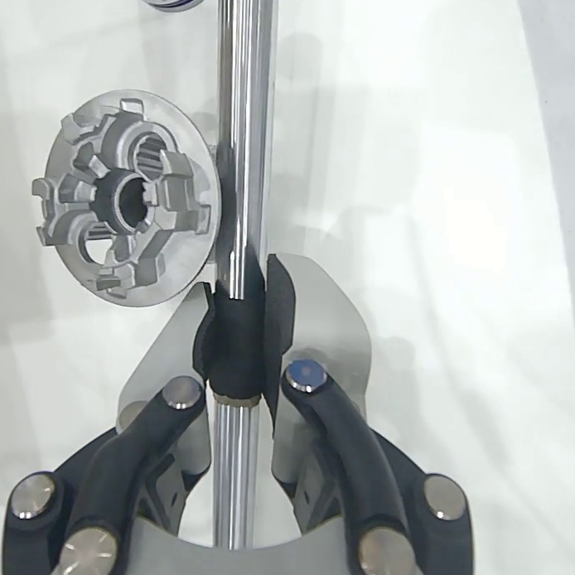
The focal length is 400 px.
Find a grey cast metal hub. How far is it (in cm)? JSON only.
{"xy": [115, 149], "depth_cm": 10.9}
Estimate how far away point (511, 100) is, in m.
0.118
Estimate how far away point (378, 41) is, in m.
0.129
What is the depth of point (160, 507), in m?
0.077
